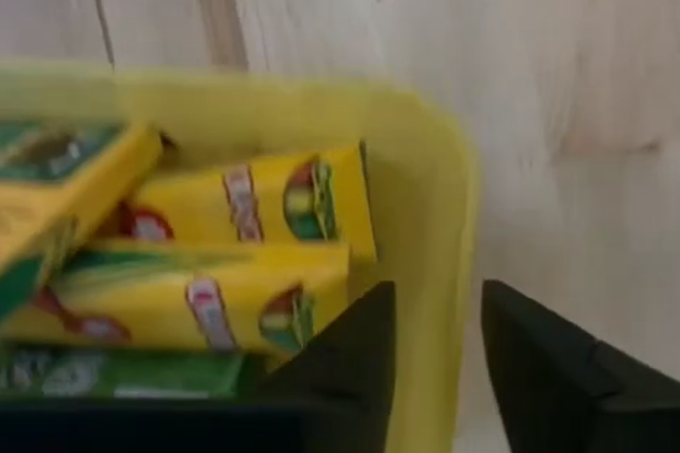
### How far is the yellow box @ 142,295 beyond where the jaws currently end, along the gripper axis? I need it in millimetres.
7 millimeters

### How far does the arm still need to advance before the fingertips are even with the yellow bin @ 234,114? I need it in millimetres.
46 millimeters

### Could you work out how far sideways the hand needs to shift to line up with the yellow bin @ 234,114? I need it in millimetres.
Left: 59 millimeters

### Is the arm lined up on the yellow box @ 142,295, give or take 50 millimeters?
Nope

### Would the jaws have to travel up or down in the wrist-cam image to be aimed directly at the yellow bin @ 234,114?
Up

